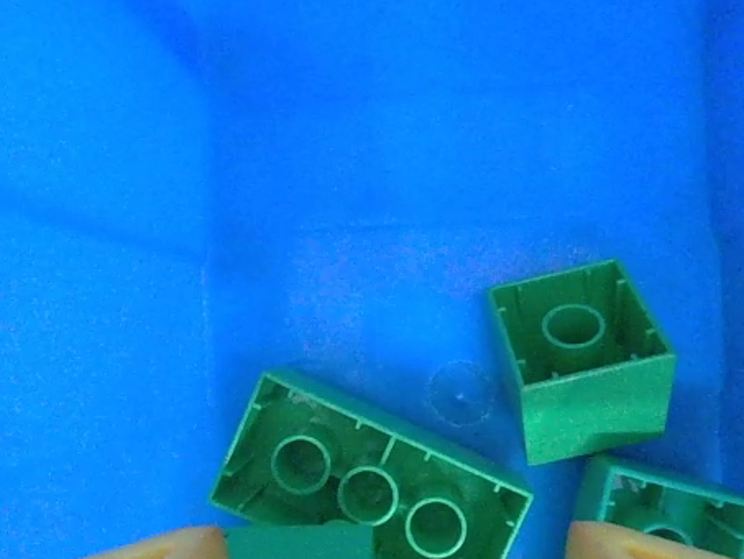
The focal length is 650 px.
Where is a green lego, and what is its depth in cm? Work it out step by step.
Location: (590, 362)
Edges: (568, 269), (609, 447)
Size in the image = √((609 - 568)² + (447 - 269)²) = 183 px
Physical size ≈ 4.0 cm
Distance = focal length × physical size / size in the image = 650 × 4.0 / 183 = 14.2 cm
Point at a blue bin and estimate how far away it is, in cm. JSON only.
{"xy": [169, 160], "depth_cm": 13.9}
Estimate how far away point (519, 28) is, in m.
0.16
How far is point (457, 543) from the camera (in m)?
0.14
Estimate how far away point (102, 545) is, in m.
0.11
